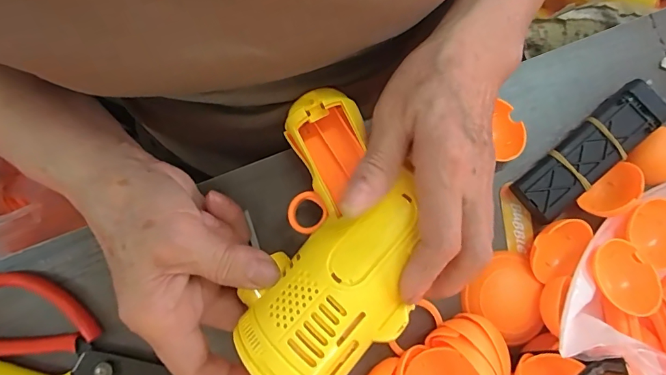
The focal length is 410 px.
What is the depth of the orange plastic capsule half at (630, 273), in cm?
24.2
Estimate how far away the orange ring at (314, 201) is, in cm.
24.1
